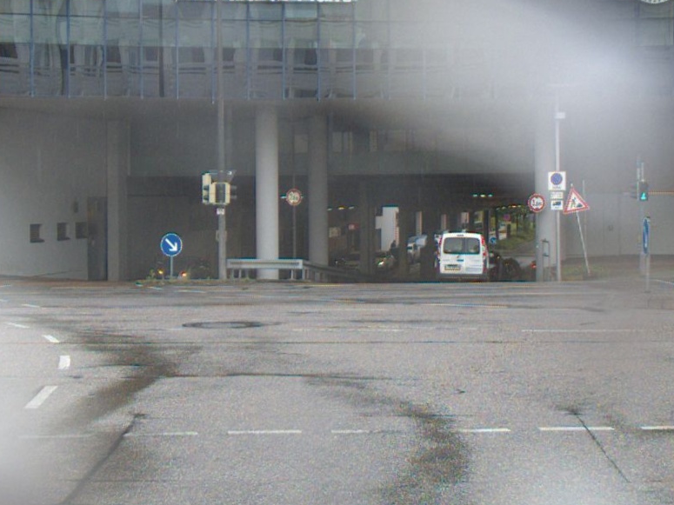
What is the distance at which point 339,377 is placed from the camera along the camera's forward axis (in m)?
12.9

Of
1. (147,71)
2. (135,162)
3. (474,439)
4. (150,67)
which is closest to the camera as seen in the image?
(474,439)

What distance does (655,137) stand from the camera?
55.3m

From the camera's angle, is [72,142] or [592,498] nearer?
[592,498]

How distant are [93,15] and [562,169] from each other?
1599 centimetres

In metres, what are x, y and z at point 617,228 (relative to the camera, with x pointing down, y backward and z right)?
(-0.94, -55.84, 10.95)

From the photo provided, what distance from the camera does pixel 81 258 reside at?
185 ft

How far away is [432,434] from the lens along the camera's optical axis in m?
9.45

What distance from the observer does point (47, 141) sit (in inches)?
2097

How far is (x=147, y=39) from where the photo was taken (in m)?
45.7

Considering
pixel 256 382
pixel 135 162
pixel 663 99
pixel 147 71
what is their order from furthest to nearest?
pixel 135 162, pixel 663 99, pixel 147 71, pixel 256 382

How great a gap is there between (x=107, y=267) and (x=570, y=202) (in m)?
22.1

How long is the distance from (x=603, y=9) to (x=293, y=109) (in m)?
11.9

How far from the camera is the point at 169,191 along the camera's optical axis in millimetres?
67893

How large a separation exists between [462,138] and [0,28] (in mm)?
20693

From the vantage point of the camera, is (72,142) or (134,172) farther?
(134,172)

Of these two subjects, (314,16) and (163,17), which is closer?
(314,16)

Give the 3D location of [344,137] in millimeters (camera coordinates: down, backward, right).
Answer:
(-4537, -58082, 329)

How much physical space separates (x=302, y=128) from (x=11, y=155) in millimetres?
13322

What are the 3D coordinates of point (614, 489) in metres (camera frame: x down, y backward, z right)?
(1.21, -7.72, 1.48)

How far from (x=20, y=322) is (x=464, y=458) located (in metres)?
13.4

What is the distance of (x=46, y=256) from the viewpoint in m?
53.3

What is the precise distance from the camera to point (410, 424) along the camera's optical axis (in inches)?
387
